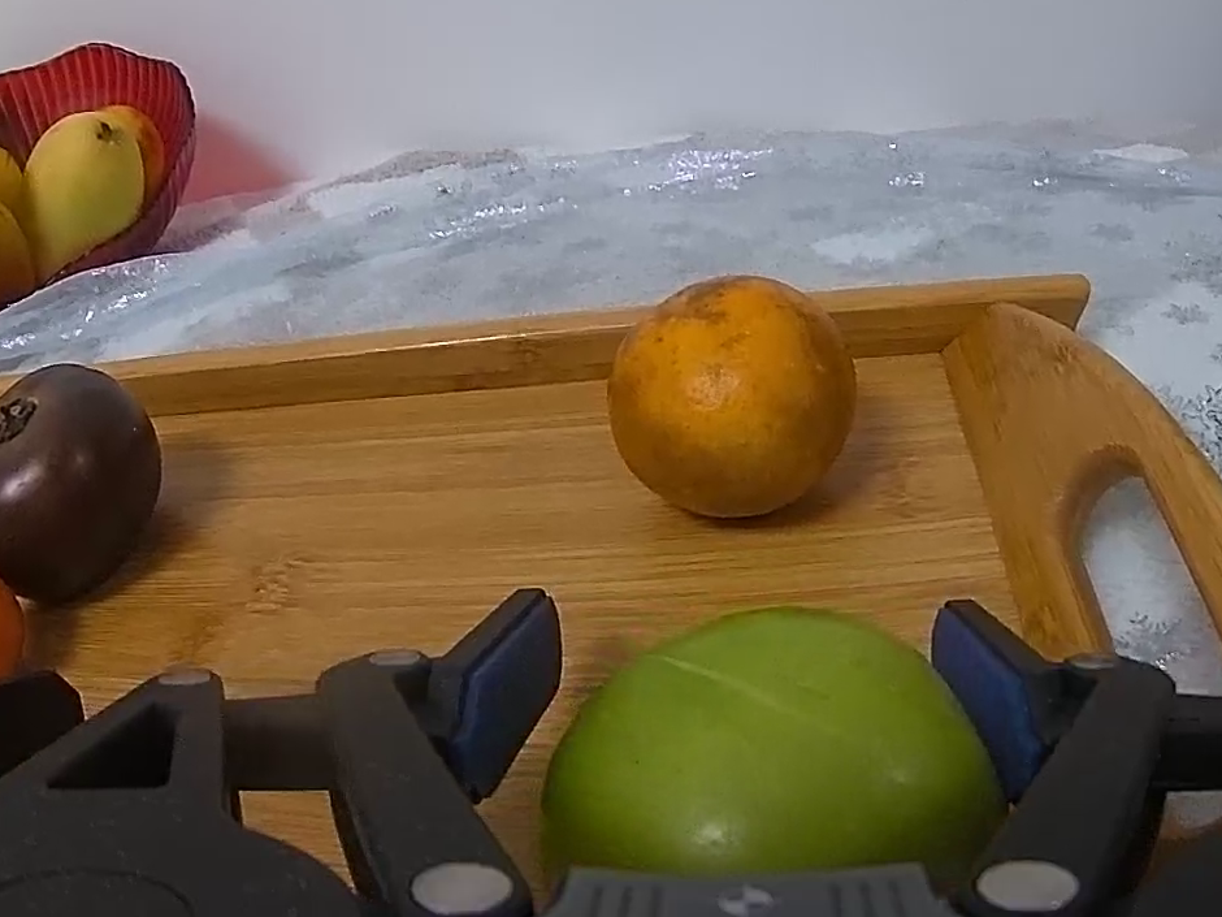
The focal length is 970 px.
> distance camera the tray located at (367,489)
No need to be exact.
0.23 m.
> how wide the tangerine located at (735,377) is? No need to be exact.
Around 0.05 m across.
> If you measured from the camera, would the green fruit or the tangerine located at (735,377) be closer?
The green fruit, it seems.
